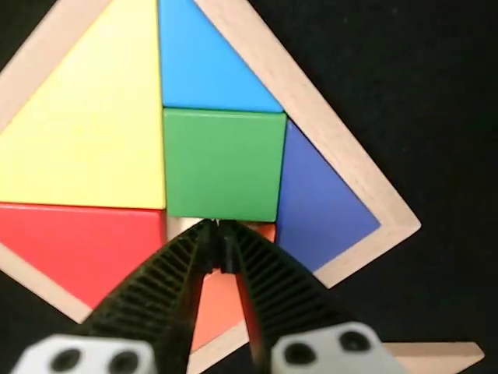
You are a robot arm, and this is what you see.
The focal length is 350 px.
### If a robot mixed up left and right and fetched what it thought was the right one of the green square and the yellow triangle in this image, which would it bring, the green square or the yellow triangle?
the yellow triangle

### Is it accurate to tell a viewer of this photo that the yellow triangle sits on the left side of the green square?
yes

